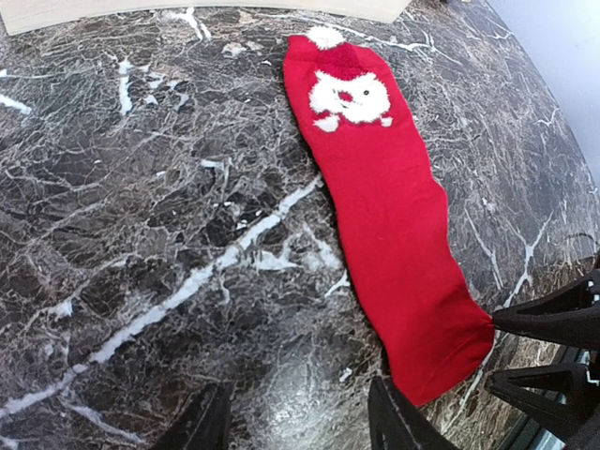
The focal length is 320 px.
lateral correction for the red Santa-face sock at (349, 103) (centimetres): right 3.4
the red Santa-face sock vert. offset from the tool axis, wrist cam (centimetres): up 7.7
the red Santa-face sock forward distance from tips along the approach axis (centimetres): 14.3
